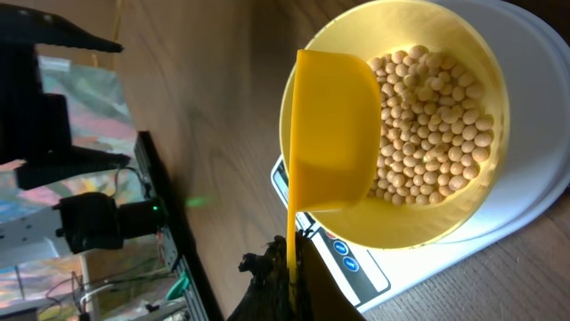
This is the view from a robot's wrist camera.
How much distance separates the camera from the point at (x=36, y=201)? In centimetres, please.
103.5
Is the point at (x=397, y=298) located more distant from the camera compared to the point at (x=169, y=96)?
No.
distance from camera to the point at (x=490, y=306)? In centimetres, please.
17.7
